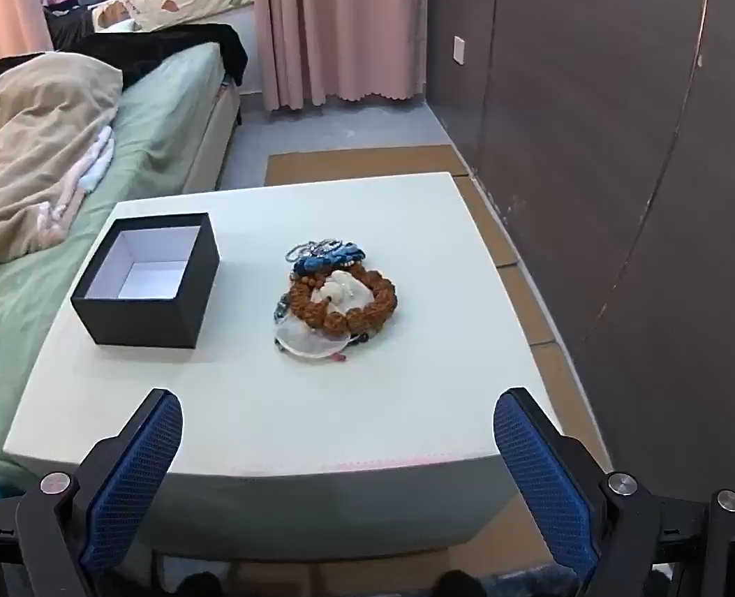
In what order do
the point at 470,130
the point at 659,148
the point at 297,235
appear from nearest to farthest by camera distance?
1. the point at 297,235
2. the point at 659,148
3. the point at 470,130

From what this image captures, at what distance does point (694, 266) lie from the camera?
1.617 ft

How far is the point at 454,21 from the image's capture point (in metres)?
1.30

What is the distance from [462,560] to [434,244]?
1.702 feet

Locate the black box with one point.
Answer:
(149,289)

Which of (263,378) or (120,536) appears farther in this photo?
(263,378)

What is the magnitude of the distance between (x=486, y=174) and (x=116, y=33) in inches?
52.66

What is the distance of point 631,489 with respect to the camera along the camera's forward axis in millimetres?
69

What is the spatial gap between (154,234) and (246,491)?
10.56 inches

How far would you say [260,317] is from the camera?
0.38 meters

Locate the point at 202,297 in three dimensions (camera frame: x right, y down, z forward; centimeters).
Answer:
(-14.9, 0.0, 37.2)

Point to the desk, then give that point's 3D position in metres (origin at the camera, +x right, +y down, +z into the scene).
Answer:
(259, 426), at (-0.078, 0.094, 0.298)

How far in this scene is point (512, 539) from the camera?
622 mm

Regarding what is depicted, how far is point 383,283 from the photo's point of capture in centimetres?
37.8

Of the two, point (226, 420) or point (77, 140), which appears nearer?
point (226, 420)

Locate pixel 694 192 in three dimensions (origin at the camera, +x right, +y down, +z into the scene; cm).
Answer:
(47.5, -14.3, 47.2)

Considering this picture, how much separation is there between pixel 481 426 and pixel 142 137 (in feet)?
2.49

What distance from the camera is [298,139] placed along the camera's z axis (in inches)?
63.96

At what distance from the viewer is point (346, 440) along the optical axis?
29.1 centimetres
